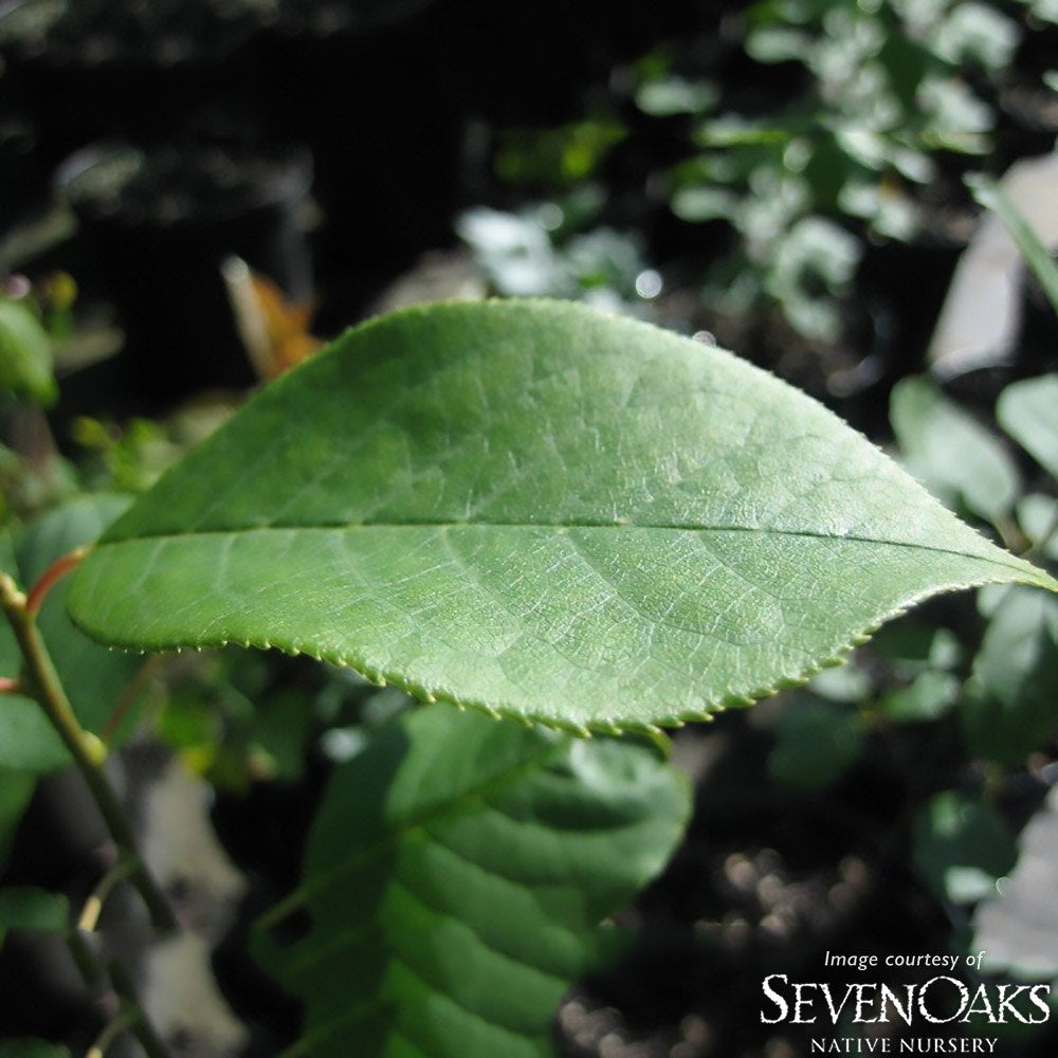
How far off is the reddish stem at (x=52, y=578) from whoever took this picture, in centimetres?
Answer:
13.4 centimetres
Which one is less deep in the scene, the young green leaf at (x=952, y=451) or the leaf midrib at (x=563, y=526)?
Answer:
The leaf midrib
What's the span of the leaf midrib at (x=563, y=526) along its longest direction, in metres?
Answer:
0.070 metres
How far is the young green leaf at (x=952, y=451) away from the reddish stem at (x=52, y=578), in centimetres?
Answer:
10.4 centimetres
